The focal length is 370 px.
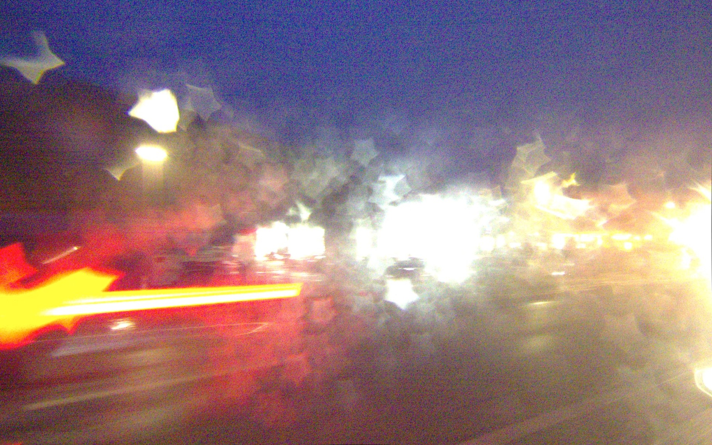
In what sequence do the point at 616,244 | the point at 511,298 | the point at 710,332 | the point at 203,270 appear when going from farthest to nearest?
1. the point at 616,244
2. the point at 511,298
3. the point at 710,332
4. the point at 203,270

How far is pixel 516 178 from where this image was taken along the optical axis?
1777 inches

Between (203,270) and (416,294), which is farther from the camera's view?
(416,294)

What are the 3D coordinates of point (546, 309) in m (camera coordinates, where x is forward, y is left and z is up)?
(6.56, -3.36, -1.45)

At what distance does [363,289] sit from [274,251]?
4724 mm

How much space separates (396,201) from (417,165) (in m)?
22.7

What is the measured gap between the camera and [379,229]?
32.4 meters

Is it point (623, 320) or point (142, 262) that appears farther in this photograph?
point (623, 320)

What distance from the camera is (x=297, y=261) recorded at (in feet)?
10.1

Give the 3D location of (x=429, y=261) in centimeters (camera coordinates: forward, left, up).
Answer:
(848, -165, -82)

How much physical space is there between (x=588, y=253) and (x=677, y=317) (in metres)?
59.8

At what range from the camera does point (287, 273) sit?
2880 mm

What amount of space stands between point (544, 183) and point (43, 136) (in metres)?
76.3

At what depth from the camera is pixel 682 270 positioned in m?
11.9

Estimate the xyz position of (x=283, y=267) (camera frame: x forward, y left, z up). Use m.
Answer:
(2.95, 0.60, -0.33)

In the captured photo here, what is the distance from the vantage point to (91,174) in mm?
2490

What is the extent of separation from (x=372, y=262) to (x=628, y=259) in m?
20.3

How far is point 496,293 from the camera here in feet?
25.6

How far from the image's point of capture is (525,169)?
4640 centimetres

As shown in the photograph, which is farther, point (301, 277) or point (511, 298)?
point (511, 298)

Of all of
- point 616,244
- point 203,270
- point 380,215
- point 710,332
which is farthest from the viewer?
point 380,215

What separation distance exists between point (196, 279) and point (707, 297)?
1027 centimetres

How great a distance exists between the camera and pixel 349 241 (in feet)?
189
